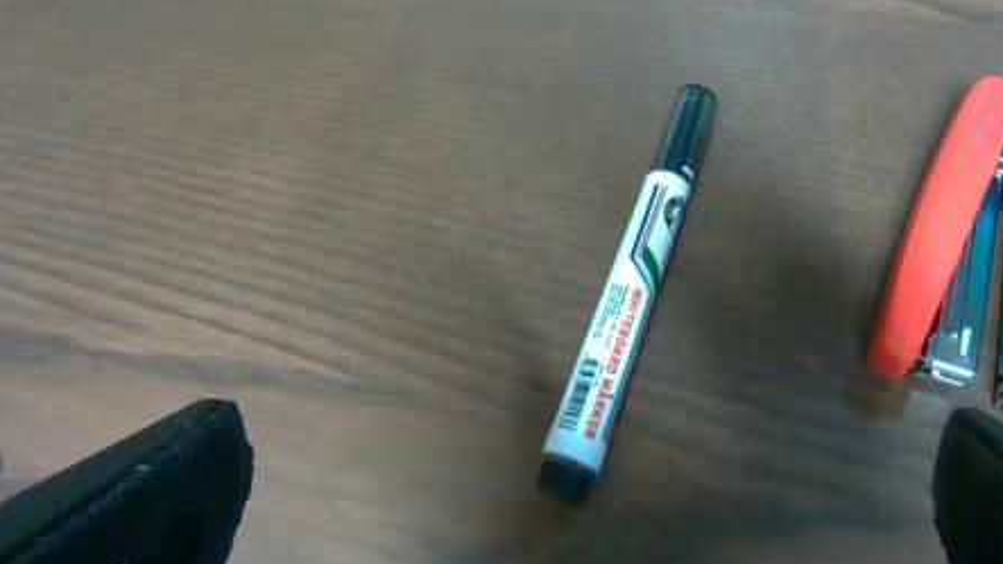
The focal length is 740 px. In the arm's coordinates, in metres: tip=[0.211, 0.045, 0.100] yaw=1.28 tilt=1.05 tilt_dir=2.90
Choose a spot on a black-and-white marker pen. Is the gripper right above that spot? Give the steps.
Black-and-white marker pen: at (573, 447)
Going straight down, the gripper lands at: (617, 558)
Offset right in the image: about -0.010 m
Offset up in the image: about 0.024 m
Image right, in the arm's axes = (cos(yaw), sin(yaw)) = (cos(1.28), sin(1.28)) = (0.287, 0.958)
Image up, in the arm's axes = (-sin(yaw), cos(yaw)) = (-0.958, 0.287)
Move = offset right * image right + offset up * image up = -0.010 * (0.287, 0.958) + 0.024 * (-0.958, 0.287) = (-0.026, -0.003) m
Goal = tip + move = (0.211, 0.045) + (-0.026, -0.003) = (0.185, 0.042) m
Distance to move = sqrt((-0.026)^2 + (-0.003)^2) = 0.026 m
Lined up (within 0.02 m)? 0.026 >= 0.02, so no
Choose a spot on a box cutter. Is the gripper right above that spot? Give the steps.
Box cutter: at (992, 180)
Going straight down, the gripper lands at: (617, 558)
Offset right in the image: about 0.114 m
Offset up in the image: about 0.097 m
Image right, in the arm's axes = (cos(yaw), sin(yaw)) = (cos(1.28), sin(1.28)) = (0.287, 0.958)
Image up, in the arm's axes = (-sin(yaw), cos(yaw)) = (-0.958, 0.287)
Move = offset right * image right + offset up * image up = 0.114 * (0.287, 0.958) + 0.097 * (-0.958, 0.287) = (-0.060, 0.137) m
Goal = tip + move = (0.211, 0.045) + (-0.060, 0.137) = (0.151, 0.182) m
Distance to move = sqrt((-0.060)^2 + 0.137^2) = 0.150 m
Lined up (within 0.02 m)? 0.150 >= 0.02, so no
